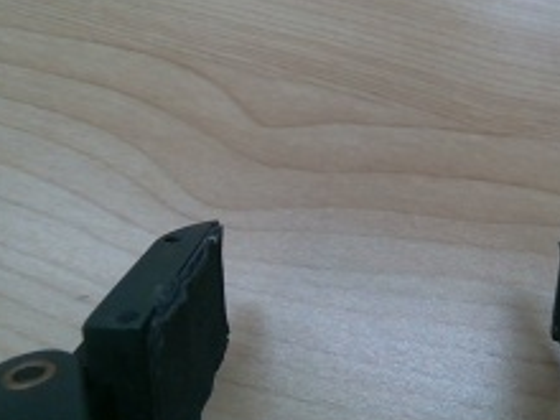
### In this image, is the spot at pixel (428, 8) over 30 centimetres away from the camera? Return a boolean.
False

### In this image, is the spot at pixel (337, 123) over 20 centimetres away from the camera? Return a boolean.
False

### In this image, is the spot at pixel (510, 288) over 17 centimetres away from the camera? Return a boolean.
False

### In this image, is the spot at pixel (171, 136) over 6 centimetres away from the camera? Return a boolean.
True

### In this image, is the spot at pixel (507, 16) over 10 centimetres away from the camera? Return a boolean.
True

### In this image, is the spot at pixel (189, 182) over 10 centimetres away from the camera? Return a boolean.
True

